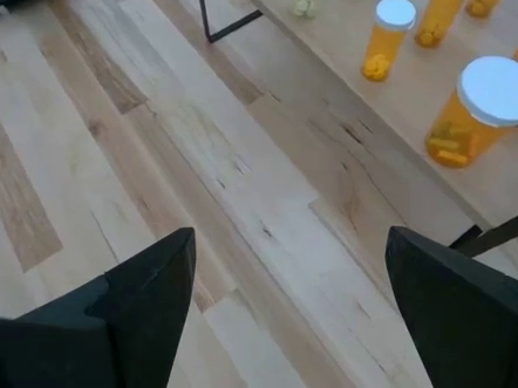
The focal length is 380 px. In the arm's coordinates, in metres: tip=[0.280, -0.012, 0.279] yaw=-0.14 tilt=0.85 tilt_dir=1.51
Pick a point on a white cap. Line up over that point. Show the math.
White cap: at (499, 90)
Spot straight below the gripper: (293, 336)
Gap right in the picture ~ 0.123 m
Gap up in the picture ~ 0.111 m
Picture right, in the arm's axes = (cos(yaw), sin(yaw)) = (cos(-0.14), sin(-0.14)) = (0.990, -0.140)
Picture up, in the arm's axes = (-sin(yaw), cos(yaw)) = (0.140, 0.990)
Move = gap right * picture right + gap up * picture up = 0.123 * (0.990, -0.140) + 0.111 * (0.140, 0.990) = (0.137, 0.093) m
Goal = tip + move = (0.280, -0.012) + (0.137, 0.093) = (0.417, 0.081) m
Length of the move = sqrt(0.137**2 + 0.093**2) = 0.166 m
Lined up before the move (within 0.02 m)? 0.166 >= 0.02, so no
